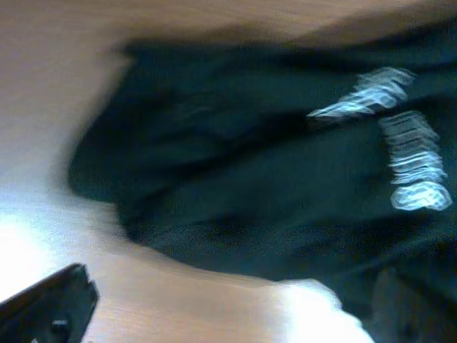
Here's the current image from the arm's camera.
Please check if the fingers are aligned to the black fabric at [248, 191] within 5cm.
A. Yes B. No

A

